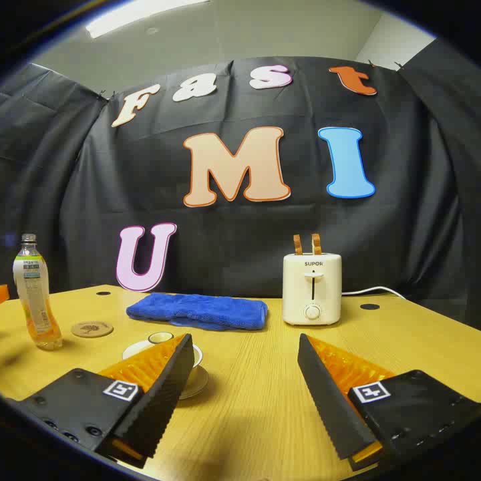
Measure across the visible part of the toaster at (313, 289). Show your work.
True size ≈ 13.1 cm
Opposite edges: (282, 289), (341, 289)
Size in the image = 341 - 282 = 59 px
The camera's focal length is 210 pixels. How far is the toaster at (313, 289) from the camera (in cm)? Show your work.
Depth = focal length × true size / size in the image = 210 × 13.1 / 59 = 46.6 cm
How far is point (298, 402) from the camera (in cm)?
18.9
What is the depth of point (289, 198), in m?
0.712
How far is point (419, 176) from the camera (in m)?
0.569
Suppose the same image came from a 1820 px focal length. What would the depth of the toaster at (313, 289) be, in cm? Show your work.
Depth = focal length × true size / size in the image = 1820 × 13.1 / 59 = 404.1 cm
